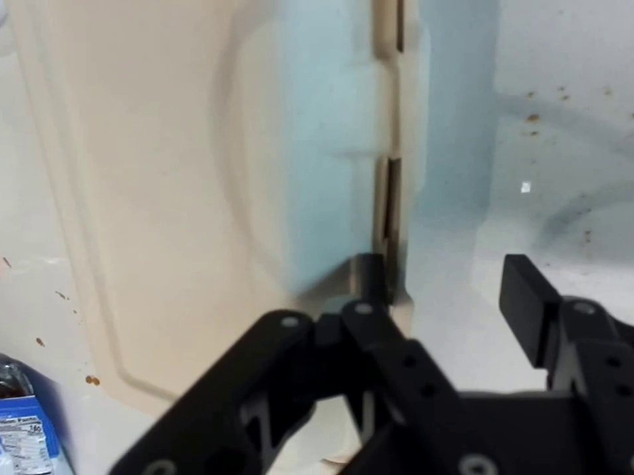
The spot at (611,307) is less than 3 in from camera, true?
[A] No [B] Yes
[A] No
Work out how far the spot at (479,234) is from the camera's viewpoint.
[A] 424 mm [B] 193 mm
[B] 193 mm
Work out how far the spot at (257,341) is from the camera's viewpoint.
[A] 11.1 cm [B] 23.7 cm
[A] 11.1 cm
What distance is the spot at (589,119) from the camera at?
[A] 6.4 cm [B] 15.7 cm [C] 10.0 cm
[B] 15.7 cm
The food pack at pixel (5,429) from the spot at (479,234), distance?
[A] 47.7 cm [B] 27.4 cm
[A] 47.7 cm
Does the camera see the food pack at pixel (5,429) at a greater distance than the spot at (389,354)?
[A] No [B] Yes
[B] Yes
